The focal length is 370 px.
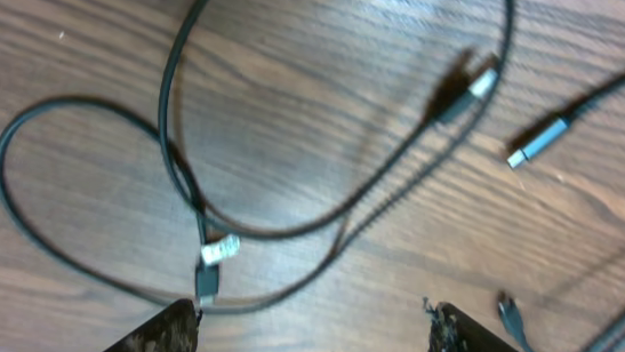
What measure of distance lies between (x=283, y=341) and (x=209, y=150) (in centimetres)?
13.8

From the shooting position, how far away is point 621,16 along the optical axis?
146 mm

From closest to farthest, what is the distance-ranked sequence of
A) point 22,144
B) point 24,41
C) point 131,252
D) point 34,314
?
point 24,41 → point 22,144 → point 131,252 → point 34,314

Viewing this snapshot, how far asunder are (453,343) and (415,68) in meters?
0.112

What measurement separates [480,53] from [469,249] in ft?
0.346

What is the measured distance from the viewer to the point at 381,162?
17.6 centimetres

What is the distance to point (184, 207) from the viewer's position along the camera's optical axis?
0.187 m

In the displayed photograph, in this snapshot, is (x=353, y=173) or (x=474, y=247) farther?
(x=474, y=247)

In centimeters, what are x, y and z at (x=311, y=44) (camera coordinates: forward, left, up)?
(15.0, 0.0, 5.3)

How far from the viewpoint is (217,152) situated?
0.567ft

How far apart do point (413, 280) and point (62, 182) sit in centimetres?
19.1

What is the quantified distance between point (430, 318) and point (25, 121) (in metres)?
0.239

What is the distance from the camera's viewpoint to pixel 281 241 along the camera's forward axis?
0.198 metres

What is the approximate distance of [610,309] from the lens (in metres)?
0.227

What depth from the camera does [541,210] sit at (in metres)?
0.190

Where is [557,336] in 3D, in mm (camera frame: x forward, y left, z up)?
(239, -162, -106)

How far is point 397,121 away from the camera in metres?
0.166

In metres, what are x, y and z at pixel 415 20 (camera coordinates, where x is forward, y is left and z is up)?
(0.146, -0.040, 0.061)

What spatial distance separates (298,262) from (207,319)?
7.3 cm

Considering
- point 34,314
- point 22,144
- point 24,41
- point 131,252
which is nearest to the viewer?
point 24,41

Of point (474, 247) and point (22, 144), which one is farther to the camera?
point (474, 247)

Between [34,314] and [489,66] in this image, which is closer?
[489,66]

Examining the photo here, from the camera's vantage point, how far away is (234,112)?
0.164m
